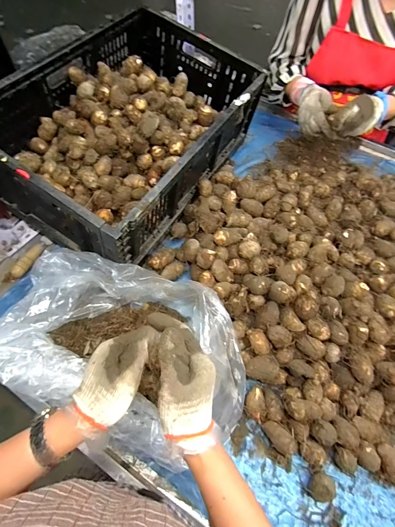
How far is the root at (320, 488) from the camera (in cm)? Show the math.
Opposite edges: (322, 470), (322, 502)
Physical span ≈ 5.3 cm
Span in pixels = 502 - 470 = 32 px
Focal length ≈ 300 px
Depth = focal length * physical span / span in pixels = 300 * 5.3 / 32 = 49.7 cm
